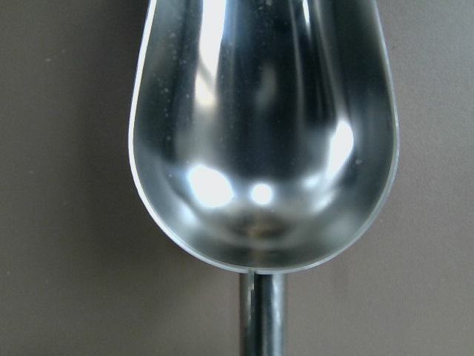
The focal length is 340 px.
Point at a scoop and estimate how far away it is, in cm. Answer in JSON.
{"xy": [264, 133], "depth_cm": 14.8}
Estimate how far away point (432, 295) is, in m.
0.18
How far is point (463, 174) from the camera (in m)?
0.17
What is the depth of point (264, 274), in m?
0.12
